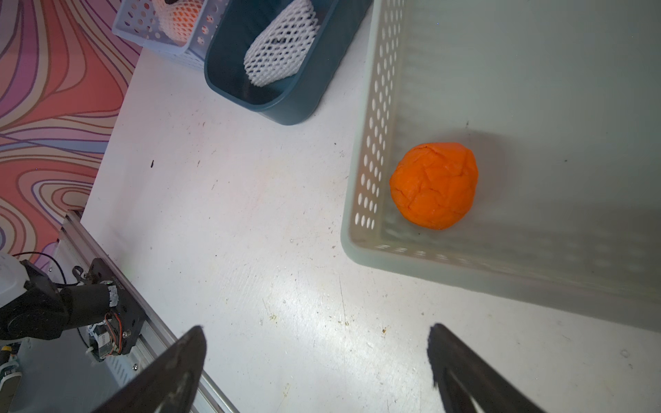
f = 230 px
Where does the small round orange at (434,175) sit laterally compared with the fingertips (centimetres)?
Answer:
8.5 to the right
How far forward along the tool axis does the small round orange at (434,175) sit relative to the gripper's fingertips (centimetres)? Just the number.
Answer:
10.2
